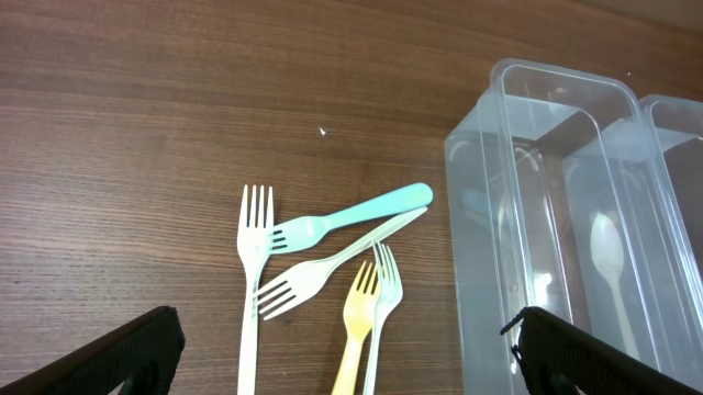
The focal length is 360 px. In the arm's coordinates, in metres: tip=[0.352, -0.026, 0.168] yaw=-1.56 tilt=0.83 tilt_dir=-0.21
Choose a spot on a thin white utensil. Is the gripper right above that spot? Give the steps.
Thin white utensil: at (293, 286)
Spot straight below the gripper: (290, 325)
Gap right in the image ≈ 0.000 m
Gap up in the image ≈ 0.027 m
Image right, in the arm's axes = (cos(yaw), sin(yaw)) = (cos(-1.56), sin(-1.56)) = (0.011, -1.000)
Image up, in the arm's axes = (-sin(yaw), cos(yaw)) = (1.000, 0.011)
Move = gap right × image right + gap up × image up = 0.000 × (0.011, -1.000) + 0.027 × (1.000, 0.011) = (0.027, 0.000) m
Goal = tip + move = (0.352, -0.026) + (0.027, 0.000) = (0.379, -0.026) m
Length of the move = √(0.027² + 0.000²) = 0.027 m
Lined up (within 0.02 m)? 0.027 ≥ 0.02, so no
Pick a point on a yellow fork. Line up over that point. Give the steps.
Yellow fork: at (359, 306)
Spot straight below the gripper: (290, 325)
Gap right in the image ≈ 0.052 m
Gap up in the image ≈ 0.013 m
Image right, in the arm's axes = (cos(yaw), sin(yaw)) = (cos(-1.56), sin(-1.56)) = (0.011, -1.000)
Image up, in the arm's axes = (-sin(yaw), cos(yaw)) = (1.000, 0.011)
Move = gap right × image right + gap up × image up = 0.052 × (0.011, -1.000) + 0.013 × (1.000, 0.011) = (0.014, -0.052) m
Goal = tip + move = (0.352, -0.026) + (0.014, -0.052) = (0.366, -0.078) m
Length of the move = √(0.014² + (-0.052)²) = 0.054 m
Lined up before the move (within 0.02 m)? 0.054 ≥ 0.02, so no
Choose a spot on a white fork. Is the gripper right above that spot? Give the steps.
White fork: at (253, 240)
Spot straight below the gripper: (290, 325)
Gap right in the image ≈ -0.032 m
Gap up in the image ≈ 0.060 m
Image right, in the arm's axes = (cos(yaw), sin(yaw)) = (cos(-1.56), sin(-1.56)) = (0.011, -1.000)
Image up, in the arm's axes = (-sin(yaw), cos(yaw)) = (1.000, 0.011)
Move = gap right × image right + gap up × image up = -0.032 × (0.011, -1.000) + 0.060 × (1.000, 0.011) = (0.060, 0.033) m
Goal = tip + move = (0.352, -0.026) + (0.060, 0.033) = (0.412, 0.007) m
Length of the move = √(0.060² + 0.033²) = 0.068 m
Lined up (within 0.02 m)? 0.068 ≥ 0.02, so no
